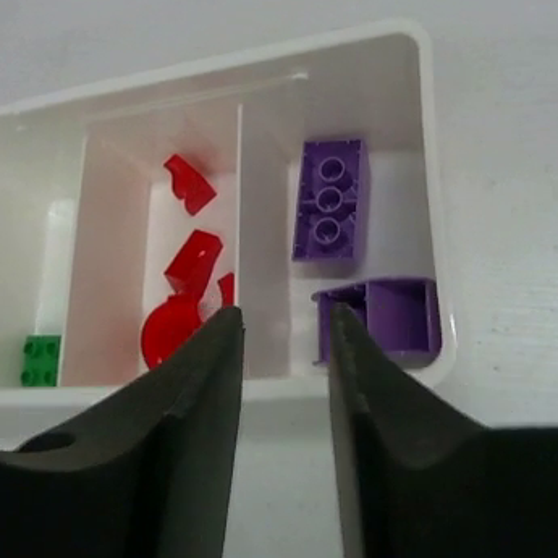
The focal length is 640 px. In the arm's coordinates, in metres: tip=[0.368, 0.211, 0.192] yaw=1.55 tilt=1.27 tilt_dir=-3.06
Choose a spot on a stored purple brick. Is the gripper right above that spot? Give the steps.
Stored purple brick: at (398, 311)
Spot straight below the gripper: (414, 402)
Offset right in the image ≈ 0.005 m (as if seen from straight overhead; perspective puts the point's pixel left of the landing spot)
Offset up in the image ≈ 0.029 m
Image right, in the arm's axes = (cos(yaw), sin(yaw)) = (cos(1.55), sin(1.55)) = (0.021, 1.000)
Image up, in the arm's axes = (-sin(yaw), cos(yaw)) = (-1.000, 0.021)
Move = offset right × image right + offset up × image up = 0.005 × (0.021, 1.000) + 0.029 × (-1.000, 0.021) = (-0.029, 0.006) m
Goal = tip + move = (0.368, 0.211) + (-0.029, 0.006) = (0.339, 0.217) m
Length of the move = √((-0.029)² + 0.006²) = 0.030 m
Lined up (within 0.02 m)? 0.030 ≥ 0.02, so no
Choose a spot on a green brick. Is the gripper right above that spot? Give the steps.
Green brick: at (39, 372)
Spot straight below the gripper: (414, 402)
Offset right in the image ≈ -0.203 m
Offset up in the image ≈ 0.024 m
Image right, in the arm's axes = (cos(yaw), sin(yaw)) = (cos(1.55), sin(1.55)) = (0.021, 1.000)
Image up, in the arm's axes = (-sin(yaw), cos(yaw)) = (-1.000, 0.021)
Move = offset right × image right + offset up × image up = -0.203 × (0.021, 1.000) + 0.024 × (-1.000, 0.021) = (-0.028, -0.202) m
Goal = tip + move = (0.368, 0.211) + (-0.028, -0.202) = (0.340, 0.009) m
Length of the move = √((-0.028)² + (-0.202)²) = 0.204 m
Lined up (within 0.02 m)? 0.204 ≥ 0.02, so no
